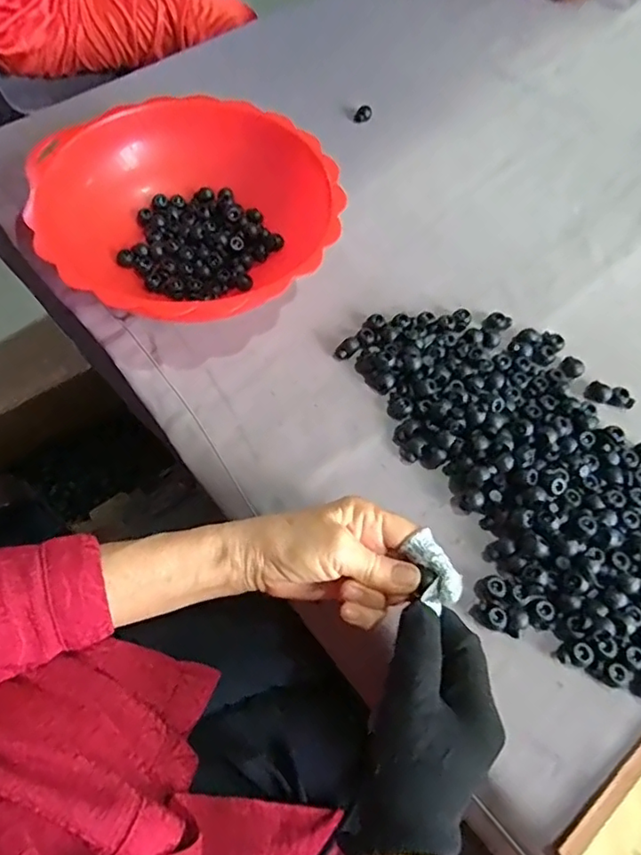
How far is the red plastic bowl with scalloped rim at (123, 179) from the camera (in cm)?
47.6
